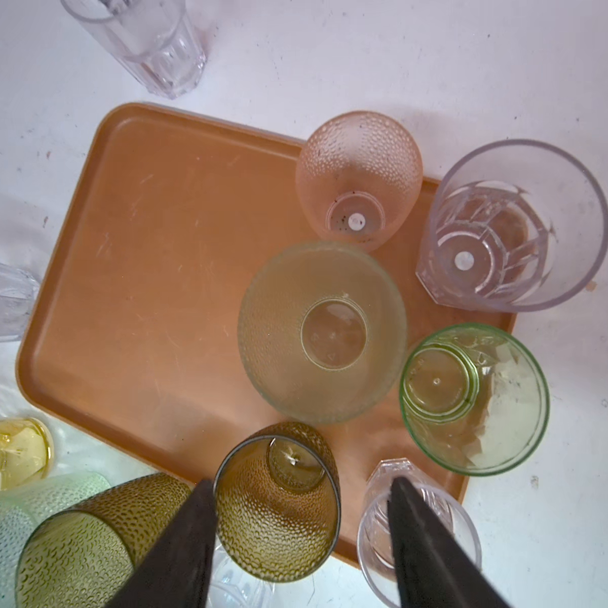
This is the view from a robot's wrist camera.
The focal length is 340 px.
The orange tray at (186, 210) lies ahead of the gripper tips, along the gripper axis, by 9.6 inches.
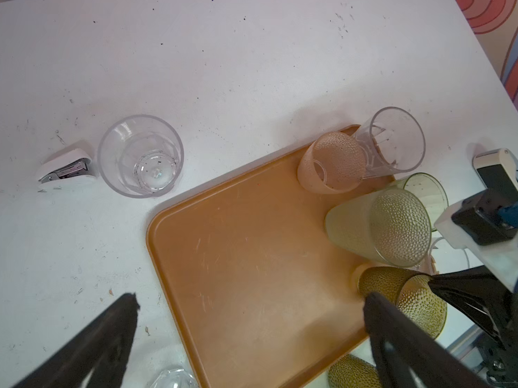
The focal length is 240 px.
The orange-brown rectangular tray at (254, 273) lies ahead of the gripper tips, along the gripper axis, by 6.7 inches.
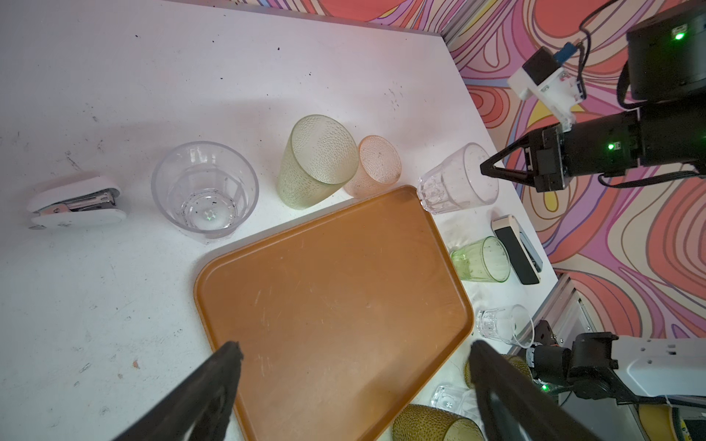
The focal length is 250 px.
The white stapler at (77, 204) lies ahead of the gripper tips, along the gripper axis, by 5.9 inches.
